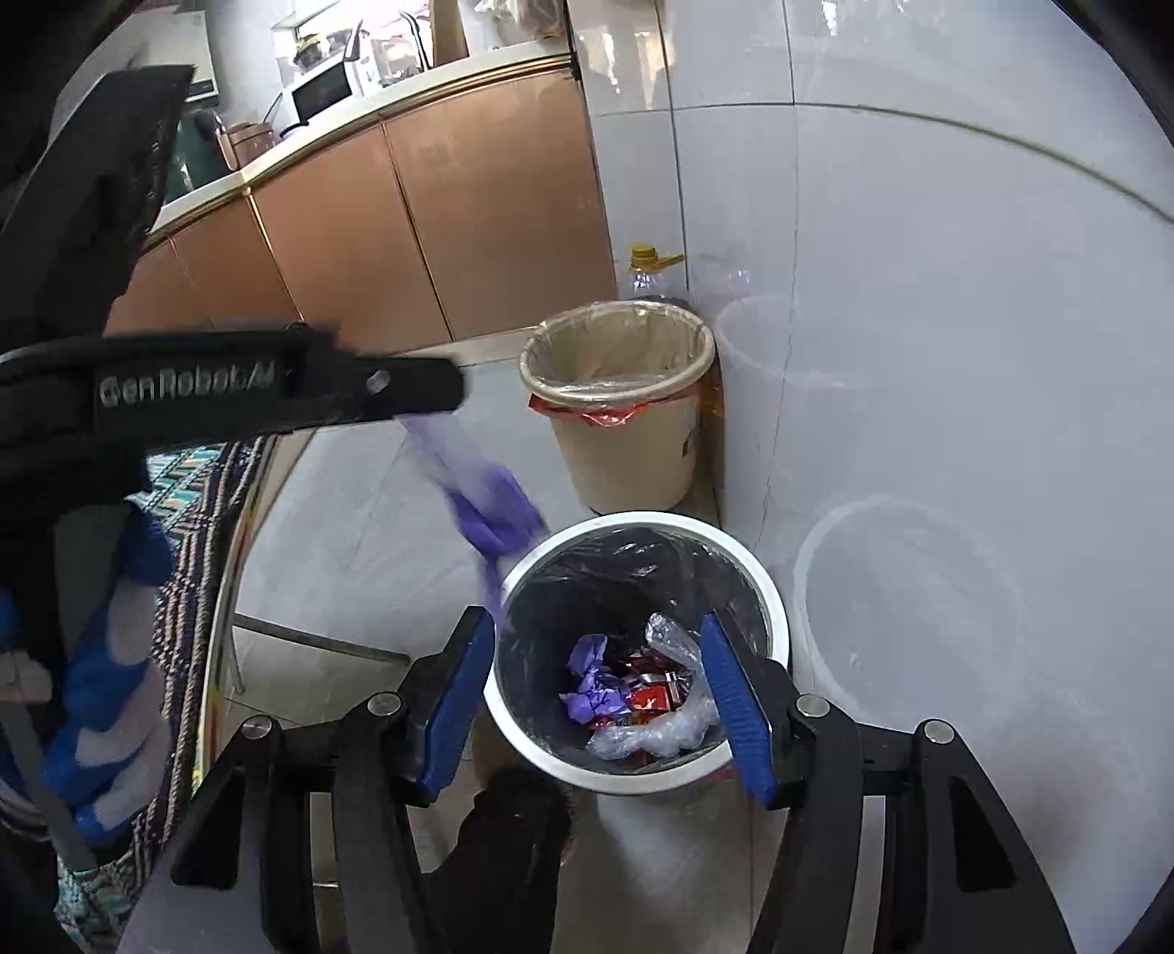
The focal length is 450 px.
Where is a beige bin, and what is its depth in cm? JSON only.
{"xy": [637, 395], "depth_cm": 51.8}
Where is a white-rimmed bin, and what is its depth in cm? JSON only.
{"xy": [613, 571], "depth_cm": 44.5}
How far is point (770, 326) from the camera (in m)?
0.316
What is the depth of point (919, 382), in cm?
13.0
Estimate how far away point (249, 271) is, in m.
0.799
